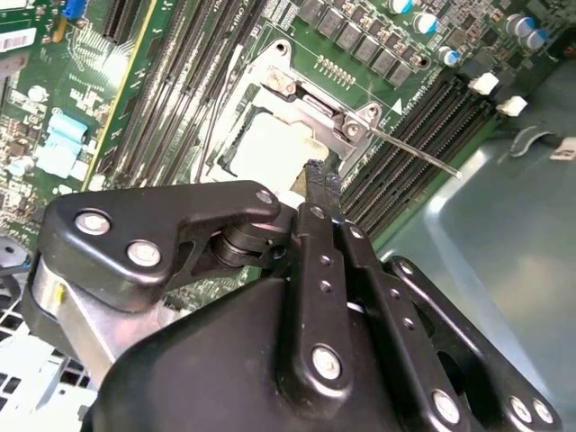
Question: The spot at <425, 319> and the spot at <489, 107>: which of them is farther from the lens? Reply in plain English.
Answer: Looks like the spot at <489, 107>.

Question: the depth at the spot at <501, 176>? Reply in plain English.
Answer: It's 18.0 cm away.

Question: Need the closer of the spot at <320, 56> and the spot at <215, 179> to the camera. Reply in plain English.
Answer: I'd say the spot at <320, 56>.

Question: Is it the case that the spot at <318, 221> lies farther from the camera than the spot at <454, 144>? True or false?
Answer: False

